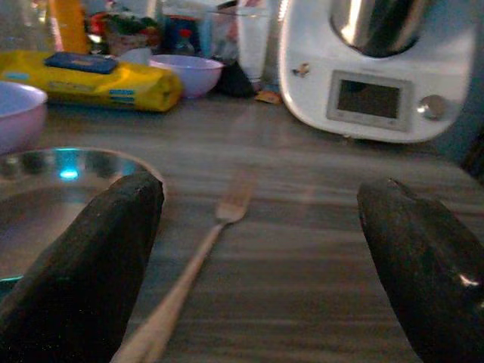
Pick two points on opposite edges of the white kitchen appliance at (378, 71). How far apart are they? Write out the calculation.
Actual size ~ 27.3 cm
Opposite edges: (279, 71), (471, 71)
Size in pixels = 471 - 279 = 192 px
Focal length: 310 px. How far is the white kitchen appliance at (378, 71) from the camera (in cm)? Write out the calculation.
Distance from the camera = focal length * actual size / size in pixels = 310 * 27.3 / 192 = 44.1 cm
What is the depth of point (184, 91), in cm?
53.9
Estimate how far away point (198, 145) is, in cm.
37.5
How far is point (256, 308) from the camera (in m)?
0.177
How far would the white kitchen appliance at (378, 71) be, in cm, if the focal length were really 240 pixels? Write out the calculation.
Distance from the camera = focal length * actual size / size in pixels = 240 * 27.3 / 192 = 34.1 cm
